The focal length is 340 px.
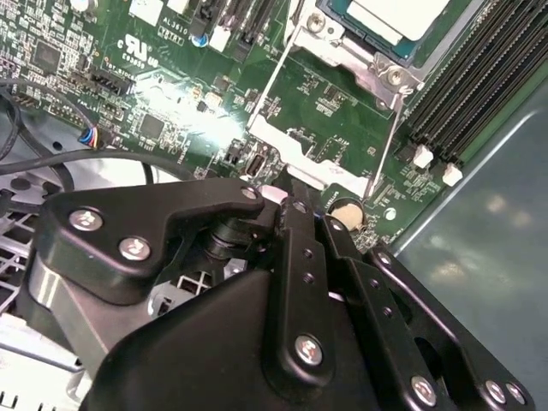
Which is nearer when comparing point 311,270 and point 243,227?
point 311,270

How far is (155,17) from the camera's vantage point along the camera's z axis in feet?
0.525

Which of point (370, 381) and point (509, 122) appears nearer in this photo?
point (370, 381)

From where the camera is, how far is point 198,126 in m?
0.186

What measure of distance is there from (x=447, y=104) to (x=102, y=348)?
18.5cm

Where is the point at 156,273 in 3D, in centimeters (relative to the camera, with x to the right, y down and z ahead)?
(-2.4, 1.4, 7.0)

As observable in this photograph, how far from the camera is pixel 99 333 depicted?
0.062 m

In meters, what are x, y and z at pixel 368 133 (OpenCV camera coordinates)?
(0.053, -0.039, 0.187)

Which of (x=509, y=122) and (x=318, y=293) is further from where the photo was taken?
(x=509, y=122)

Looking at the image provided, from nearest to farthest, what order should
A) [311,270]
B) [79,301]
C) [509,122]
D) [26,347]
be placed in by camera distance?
1. [79,301]
2. [311,270]
3. [26,347]
4. [509,122]

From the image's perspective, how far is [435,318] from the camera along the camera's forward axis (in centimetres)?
9.8

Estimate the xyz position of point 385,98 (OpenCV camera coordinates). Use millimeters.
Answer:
(59, -55, 176)

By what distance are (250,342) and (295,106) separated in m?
0.139

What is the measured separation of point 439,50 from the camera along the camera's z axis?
0.163 m

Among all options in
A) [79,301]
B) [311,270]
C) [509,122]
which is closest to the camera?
[79,301]

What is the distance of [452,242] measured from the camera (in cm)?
19.4

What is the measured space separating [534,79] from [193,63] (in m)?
0.173

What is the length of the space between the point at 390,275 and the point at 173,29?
148 mm

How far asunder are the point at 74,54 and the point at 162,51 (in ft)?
0.147

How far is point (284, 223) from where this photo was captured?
110 millimetres

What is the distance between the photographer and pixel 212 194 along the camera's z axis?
0.104 metres

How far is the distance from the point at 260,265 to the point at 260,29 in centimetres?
11.6

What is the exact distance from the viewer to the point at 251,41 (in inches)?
6.28
